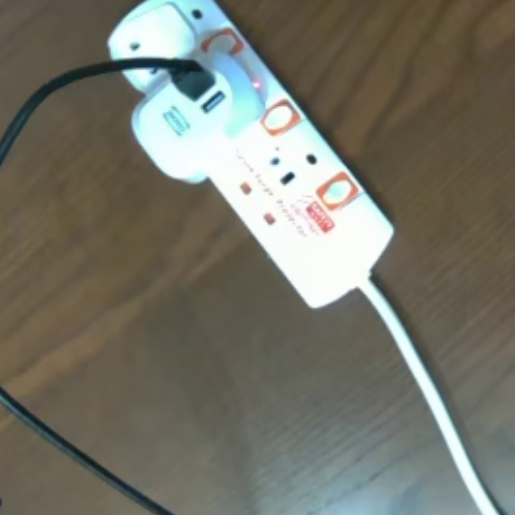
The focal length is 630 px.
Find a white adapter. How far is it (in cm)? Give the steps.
Location: (233, 134)
Edges: (130, 14), (352, 290)
Span in the image = √((352 - 130)² + (290 - 14)²) = 354 px
True span ≈ 20.4 cm
Distance = focal length · true span / span in the image = 630 · 20.4 / 354 = 36.3 cm
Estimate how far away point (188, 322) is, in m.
0.393
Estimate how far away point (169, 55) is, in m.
0.356
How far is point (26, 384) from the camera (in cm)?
41.1
